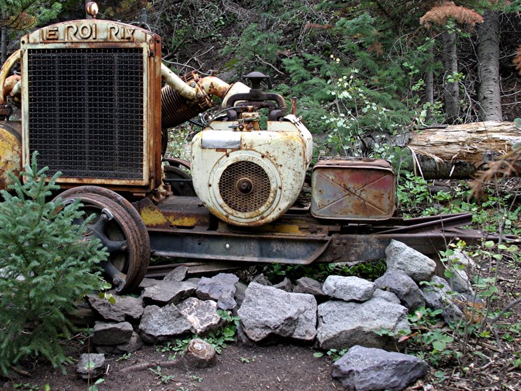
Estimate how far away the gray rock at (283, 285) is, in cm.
446.9
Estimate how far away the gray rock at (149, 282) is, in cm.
464.1
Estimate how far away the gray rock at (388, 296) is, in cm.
407.4
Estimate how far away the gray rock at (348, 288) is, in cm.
414.5
